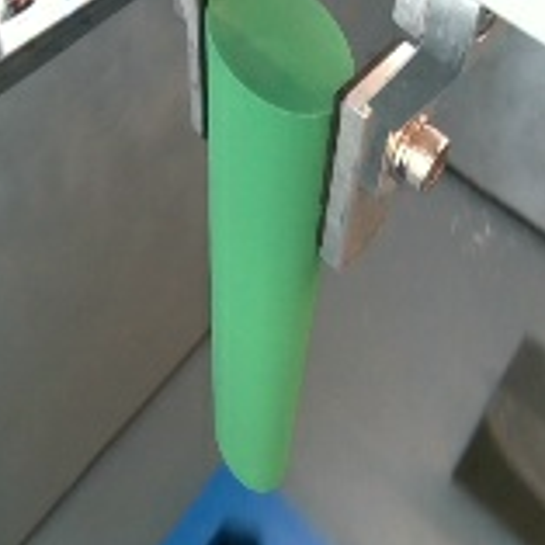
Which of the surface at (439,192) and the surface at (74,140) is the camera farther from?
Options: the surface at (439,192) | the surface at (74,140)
the surface at (439,192)

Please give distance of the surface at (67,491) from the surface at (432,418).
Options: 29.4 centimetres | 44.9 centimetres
29.4 centimetres

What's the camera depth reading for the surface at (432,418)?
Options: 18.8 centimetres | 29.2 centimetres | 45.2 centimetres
45.2 centimetres

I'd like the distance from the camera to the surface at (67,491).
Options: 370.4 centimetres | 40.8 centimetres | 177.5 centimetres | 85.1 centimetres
40.8 centimetres

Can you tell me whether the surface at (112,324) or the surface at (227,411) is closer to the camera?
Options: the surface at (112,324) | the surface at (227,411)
the surface at (227,411)

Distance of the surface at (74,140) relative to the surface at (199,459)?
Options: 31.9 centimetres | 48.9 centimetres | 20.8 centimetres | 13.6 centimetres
20.8 centimetres

